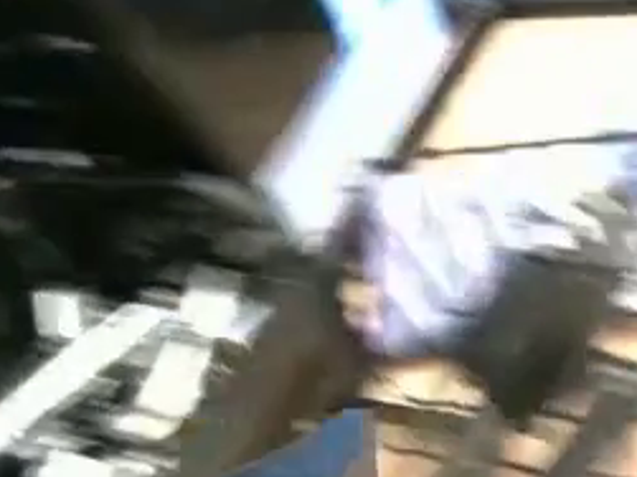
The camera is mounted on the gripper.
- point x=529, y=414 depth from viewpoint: 0.34 m
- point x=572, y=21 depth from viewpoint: 0.65 m
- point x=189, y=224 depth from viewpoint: 0.25 m
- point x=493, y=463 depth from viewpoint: 0.35 m
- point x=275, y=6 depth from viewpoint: 0.25 m
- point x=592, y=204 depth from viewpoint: 0.34 m
